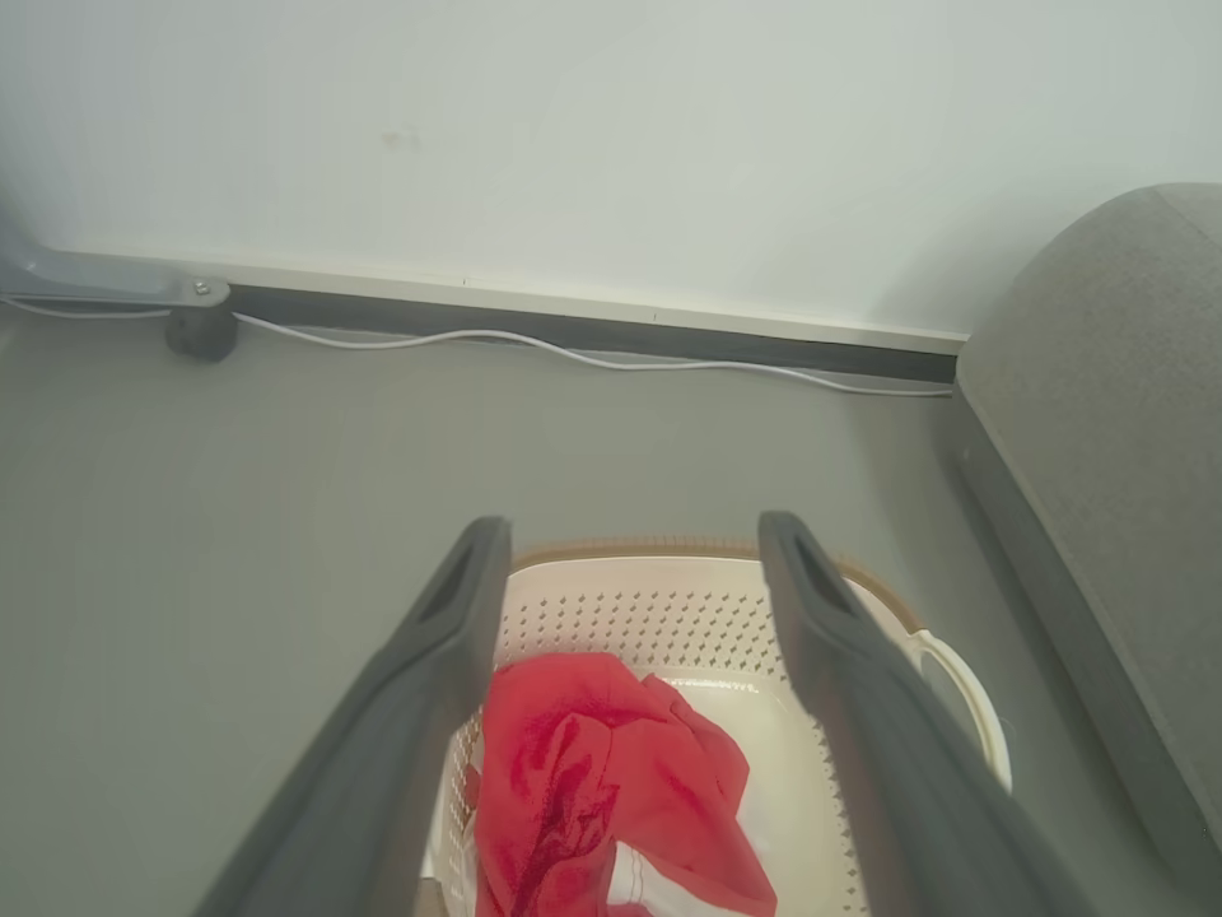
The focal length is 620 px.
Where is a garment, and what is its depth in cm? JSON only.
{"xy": [610, 768], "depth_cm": 38.6}
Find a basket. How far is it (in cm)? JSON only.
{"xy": [649, 603], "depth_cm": 44.0}
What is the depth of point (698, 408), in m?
0.74
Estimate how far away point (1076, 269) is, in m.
0.53
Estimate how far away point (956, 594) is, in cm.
62.9
